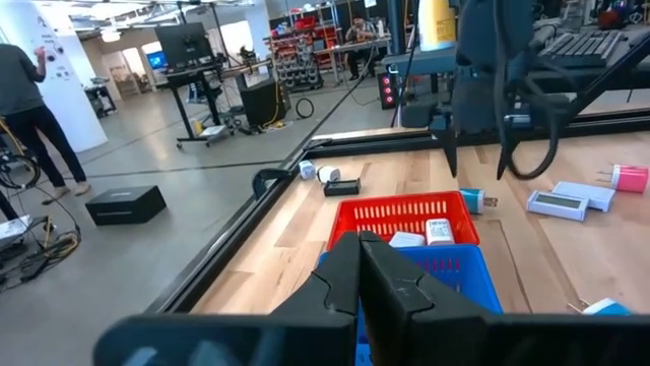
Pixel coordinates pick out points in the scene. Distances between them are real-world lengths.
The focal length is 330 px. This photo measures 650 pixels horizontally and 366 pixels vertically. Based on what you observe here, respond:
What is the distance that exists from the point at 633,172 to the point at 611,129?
0.225m

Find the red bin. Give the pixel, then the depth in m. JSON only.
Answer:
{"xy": [406, 216], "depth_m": 0.419}

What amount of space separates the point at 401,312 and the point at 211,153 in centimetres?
384.7

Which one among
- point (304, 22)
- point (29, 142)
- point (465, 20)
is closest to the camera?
point (465, 20)

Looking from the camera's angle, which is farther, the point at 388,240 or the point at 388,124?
the point at 388,124

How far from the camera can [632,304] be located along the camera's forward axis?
28.6 cm

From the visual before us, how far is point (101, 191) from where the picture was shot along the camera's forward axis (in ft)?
10.585

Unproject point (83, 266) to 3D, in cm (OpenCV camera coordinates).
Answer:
(-153.9, 51.0, 205.2)

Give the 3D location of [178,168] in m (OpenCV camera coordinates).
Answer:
(-1.572, -0.186, 3.445)

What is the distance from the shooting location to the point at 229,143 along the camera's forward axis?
12.678 feet

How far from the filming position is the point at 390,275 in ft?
0.241

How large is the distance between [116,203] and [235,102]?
229.1 centimetres

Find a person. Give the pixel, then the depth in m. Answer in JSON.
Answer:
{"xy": [25, 113], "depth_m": 2.807}

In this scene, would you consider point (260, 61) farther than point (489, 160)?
Yes

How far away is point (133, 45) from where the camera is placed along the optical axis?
15.467 ft

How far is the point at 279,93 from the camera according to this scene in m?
3.996

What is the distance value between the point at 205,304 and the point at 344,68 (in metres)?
4.881

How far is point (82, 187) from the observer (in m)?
3.228

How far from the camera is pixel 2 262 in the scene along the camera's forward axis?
227.6 cm
